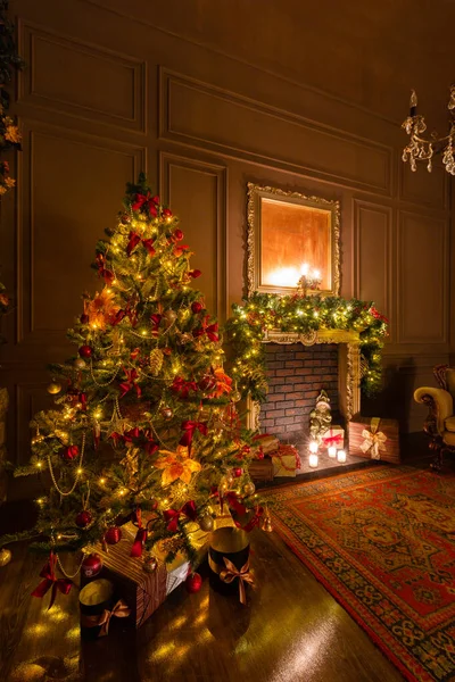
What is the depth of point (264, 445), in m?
3.07
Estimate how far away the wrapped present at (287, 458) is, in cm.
296.5
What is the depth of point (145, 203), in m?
2.19
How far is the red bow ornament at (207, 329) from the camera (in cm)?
195.7
